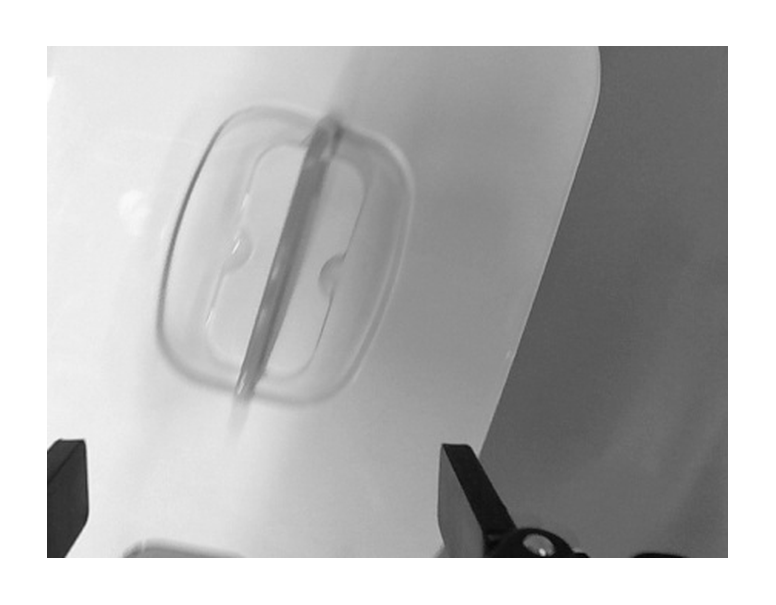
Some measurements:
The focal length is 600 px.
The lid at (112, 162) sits 140mm from the gripper's fingertips.
